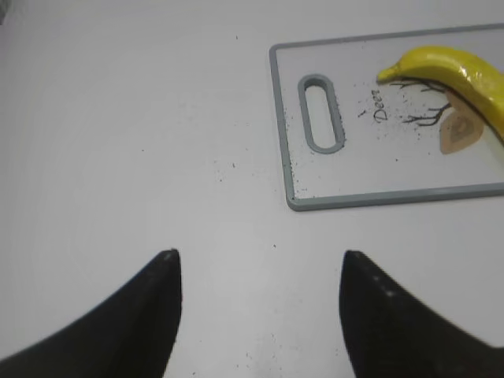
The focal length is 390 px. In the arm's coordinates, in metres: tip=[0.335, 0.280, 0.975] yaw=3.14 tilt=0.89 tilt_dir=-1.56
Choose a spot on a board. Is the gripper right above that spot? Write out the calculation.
Board: pixel (371, 196)
Spot straight below the gripper: (260, 359)
Gap right in the picture ≈ 0.106 m
Gap up in the picture ≈ 0.141 m
Picture right, in the arm's axes = (cos(yaw), sin(yaw)) = (cos(3.14), sin(3.14)) = (-1.000, 0.002)
Picture up, in the arm's axes = (-sin(yaw), cos(yaw)) = (-0.002, -1.000)
Move = gap right · picture right + gap up · picture up = 0.106 · (-1.000, 0.002) + 0.141 · (-0.002, -1.000) = (-0.106, -0.141) m
Target = tip + move = (0.335, 0.280) + (-0.106, -0.141) = (0.229, 0.139) m
Distance to move = √((-0.106)² + (-0.141)²) = 0.176 m
Lined up (within 0.02 m)? 0.176 ≥ 0.02, so no
